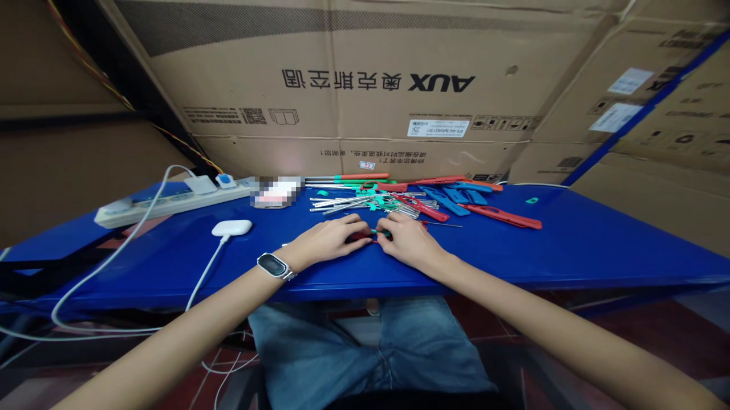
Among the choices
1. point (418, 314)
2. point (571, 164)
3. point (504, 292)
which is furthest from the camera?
point (571, 164)

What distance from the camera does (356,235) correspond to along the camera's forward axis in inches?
13.74

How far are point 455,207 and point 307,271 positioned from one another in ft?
1.209

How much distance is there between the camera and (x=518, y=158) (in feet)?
1.772

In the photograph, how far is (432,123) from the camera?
17.04 inches

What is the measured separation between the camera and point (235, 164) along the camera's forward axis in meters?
0.517

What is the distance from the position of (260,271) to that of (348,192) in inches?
12.45

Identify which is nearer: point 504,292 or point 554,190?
point 504,292

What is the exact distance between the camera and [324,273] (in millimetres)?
294

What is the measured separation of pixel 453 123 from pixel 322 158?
348 mm

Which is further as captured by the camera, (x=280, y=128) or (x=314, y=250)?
(x=280, y=128)

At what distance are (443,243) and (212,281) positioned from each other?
39.5 cm

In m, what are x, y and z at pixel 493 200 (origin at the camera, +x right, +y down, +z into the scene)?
(0.342, -0.015, 0.513)

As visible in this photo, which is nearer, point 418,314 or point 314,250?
point 314,250

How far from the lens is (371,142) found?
1.527 feet

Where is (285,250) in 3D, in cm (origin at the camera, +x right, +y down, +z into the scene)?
(-12.2, 8.5, 26.1)

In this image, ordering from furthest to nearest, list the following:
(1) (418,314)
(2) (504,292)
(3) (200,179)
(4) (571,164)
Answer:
1. (4) (571,164)
2. (3) (200,179)
3. (1) (418,314)
4. (2) (504,292)

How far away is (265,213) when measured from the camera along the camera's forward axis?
420 mm

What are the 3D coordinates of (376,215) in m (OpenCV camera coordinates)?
(0.013, 0.033, 0.423)

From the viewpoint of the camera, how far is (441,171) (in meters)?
0.550

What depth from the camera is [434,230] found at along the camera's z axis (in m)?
0.386

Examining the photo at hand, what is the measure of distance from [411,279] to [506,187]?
0.532 metres

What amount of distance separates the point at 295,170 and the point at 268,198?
0.145 meters
